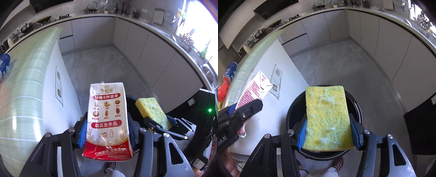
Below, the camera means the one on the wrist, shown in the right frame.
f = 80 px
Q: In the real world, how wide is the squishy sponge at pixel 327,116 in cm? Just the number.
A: 5.3
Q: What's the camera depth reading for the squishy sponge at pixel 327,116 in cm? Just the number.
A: 10.4
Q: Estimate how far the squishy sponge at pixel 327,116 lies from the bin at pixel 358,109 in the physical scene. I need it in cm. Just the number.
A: 14.5
